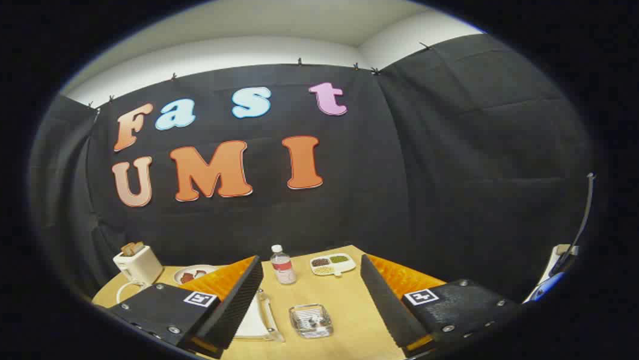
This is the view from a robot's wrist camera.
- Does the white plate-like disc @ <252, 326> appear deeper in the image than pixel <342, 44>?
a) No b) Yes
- a
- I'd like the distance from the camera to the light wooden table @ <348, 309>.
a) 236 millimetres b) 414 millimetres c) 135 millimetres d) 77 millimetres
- b
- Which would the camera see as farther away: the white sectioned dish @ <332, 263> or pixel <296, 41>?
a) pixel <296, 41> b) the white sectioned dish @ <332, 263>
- a
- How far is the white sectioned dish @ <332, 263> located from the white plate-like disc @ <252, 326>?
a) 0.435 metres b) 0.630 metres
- a
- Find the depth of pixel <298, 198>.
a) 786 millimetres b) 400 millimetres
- a
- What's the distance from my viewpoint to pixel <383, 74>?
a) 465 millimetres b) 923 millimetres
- b
